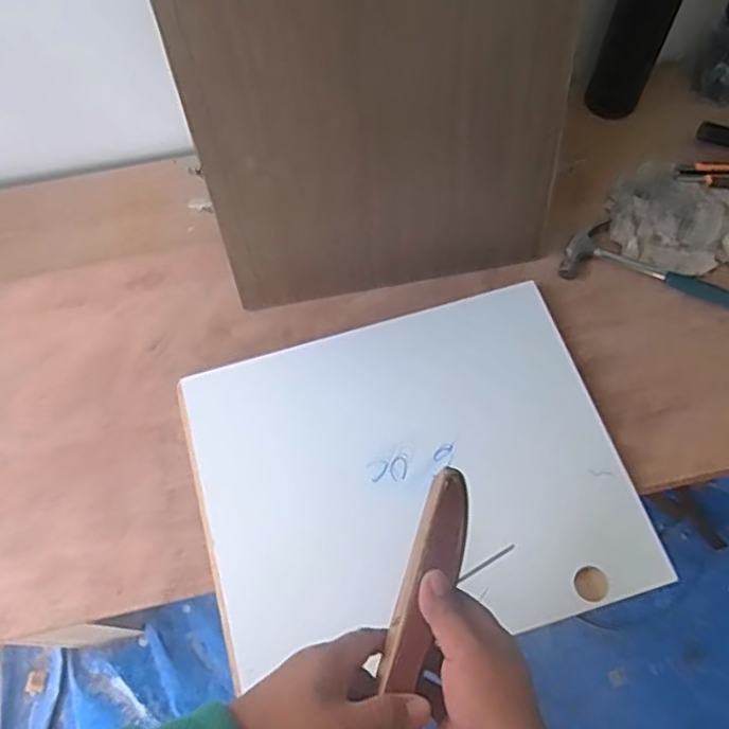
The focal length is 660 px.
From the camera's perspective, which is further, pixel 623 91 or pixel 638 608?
pixel 638 608

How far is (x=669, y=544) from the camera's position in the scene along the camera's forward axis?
133.2cm

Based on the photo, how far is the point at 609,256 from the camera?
87.1 cm

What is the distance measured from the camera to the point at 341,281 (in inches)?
34.07

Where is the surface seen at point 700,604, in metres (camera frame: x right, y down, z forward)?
(0.653, 0.466, 1.289)

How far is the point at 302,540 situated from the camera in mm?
732

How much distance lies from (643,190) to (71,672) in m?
1.311

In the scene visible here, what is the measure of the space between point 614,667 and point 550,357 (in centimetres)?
76.6

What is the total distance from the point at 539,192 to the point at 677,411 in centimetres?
31.2

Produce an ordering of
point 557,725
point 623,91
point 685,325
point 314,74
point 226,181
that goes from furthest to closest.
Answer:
point 557,725 → point 623,91 → point 685,325 → point 226,181 → point 314,74

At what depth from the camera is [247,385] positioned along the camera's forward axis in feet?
2.590

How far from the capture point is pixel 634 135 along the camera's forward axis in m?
0.976

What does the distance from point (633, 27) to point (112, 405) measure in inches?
33.27

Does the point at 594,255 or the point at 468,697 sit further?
the point at 594,255

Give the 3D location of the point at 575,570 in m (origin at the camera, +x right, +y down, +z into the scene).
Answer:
(0.222, 0.217, 0.698)

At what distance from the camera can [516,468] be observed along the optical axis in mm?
743

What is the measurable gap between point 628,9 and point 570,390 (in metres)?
0.534

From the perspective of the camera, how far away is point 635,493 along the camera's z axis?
72.2cm

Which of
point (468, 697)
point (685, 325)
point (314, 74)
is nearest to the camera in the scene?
point (468, 697)

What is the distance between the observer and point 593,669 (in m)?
1.230

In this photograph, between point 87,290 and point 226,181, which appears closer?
point 226,181

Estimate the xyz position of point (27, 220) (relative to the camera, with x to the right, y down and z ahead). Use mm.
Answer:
(-504, -214, 991)

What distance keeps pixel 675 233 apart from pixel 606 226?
0.295 feet
